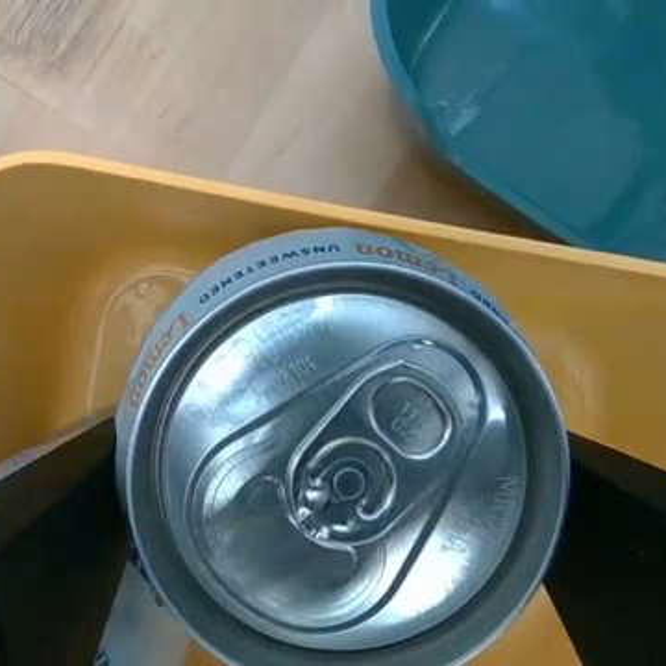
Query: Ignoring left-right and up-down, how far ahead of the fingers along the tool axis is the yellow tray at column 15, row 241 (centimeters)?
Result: About 5 cm along the axis.
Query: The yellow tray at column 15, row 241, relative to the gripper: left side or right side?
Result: Looks like left.
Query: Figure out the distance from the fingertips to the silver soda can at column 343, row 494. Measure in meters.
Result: The gap is 0.03 m.
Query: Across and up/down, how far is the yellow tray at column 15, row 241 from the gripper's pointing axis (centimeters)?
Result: It's 8 cm left and 3 cm up.
